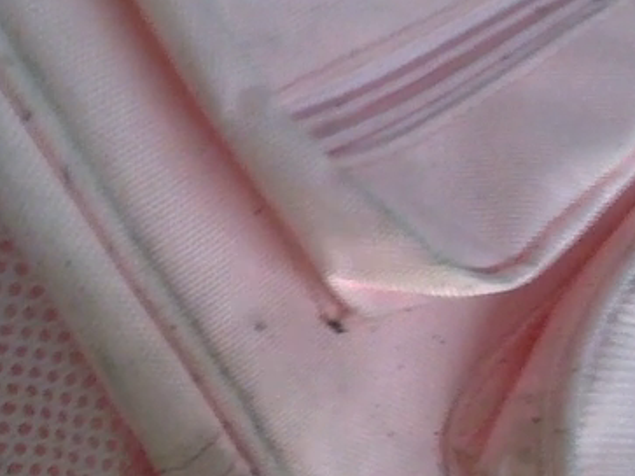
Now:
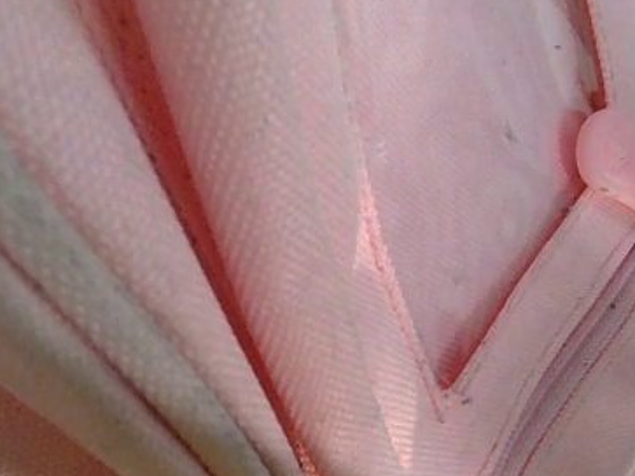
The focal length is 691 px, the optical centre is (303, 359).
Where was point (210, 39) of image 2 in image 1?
out of view
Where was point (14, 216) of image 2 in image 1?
out of view
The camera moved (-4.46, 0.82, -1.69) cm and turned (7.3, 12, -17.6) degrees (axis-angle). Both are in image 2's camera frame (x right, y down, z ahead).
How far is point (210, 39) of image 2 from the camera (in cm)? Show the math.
In image 1: out of view, so can't triangulate
Depth ~ 6.3 cm
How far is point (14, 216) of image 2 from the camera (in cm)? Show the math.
In image 1: out of view, so can't triangulate
Depth ~ 5.3 cm
